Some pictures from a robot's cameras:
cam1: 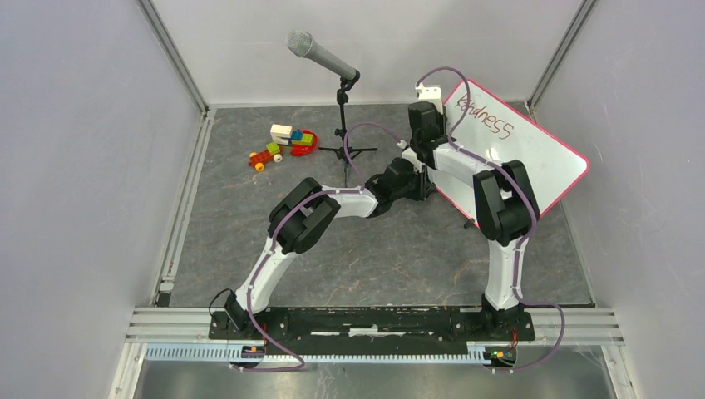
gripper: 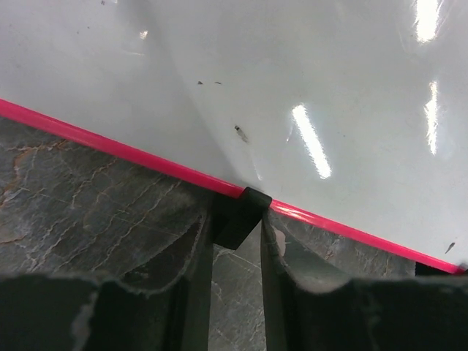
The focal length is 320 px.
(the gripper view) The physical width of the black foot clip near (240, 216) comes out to 2 centimetres.
